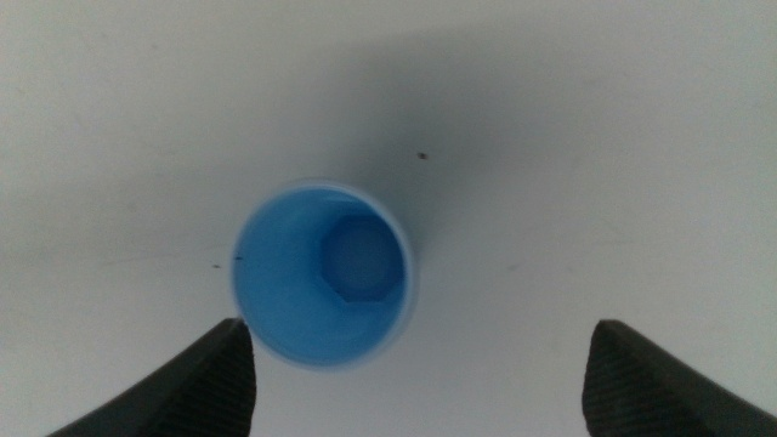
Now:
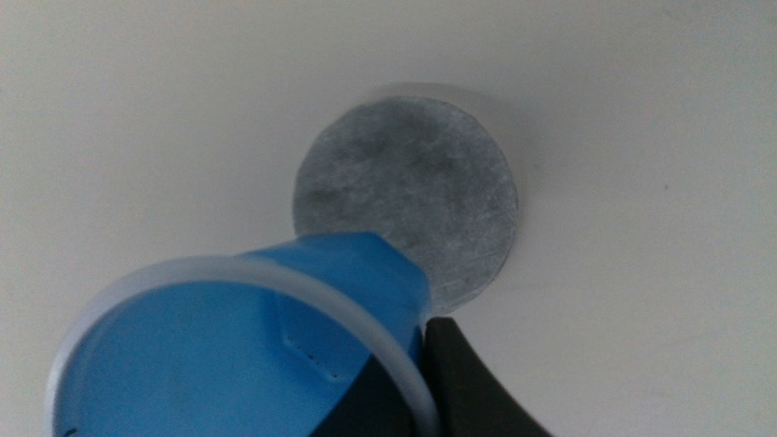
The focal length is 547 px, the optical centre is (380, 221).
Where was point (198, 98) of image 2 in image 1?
out of view
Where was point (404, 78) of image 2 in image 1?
out of view
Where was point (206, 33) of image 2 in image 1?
out of view
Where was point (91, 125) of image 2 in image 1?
out of view
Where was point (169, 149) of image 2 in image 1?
out of view
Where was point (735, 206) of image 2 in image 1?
out of view
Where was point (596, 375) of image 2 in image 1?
out of view
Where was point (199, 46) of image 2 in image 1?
out of view
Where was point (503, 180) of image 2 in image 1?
out of view
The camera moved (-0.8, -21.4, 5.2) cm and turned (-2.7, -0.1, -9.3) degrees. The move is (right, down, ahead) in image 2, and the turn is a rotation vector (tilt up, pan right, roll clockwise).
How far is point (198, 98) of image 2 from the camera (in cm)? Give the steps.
Same point in image 1: out of view, so can't triangulate
Estimated depth ≈ 23.2 cm
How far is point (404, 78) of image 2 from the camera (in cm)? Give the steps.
Same point in image 1: out of view, so can't triangulate
Estimated depth ≈ 22.0 cm
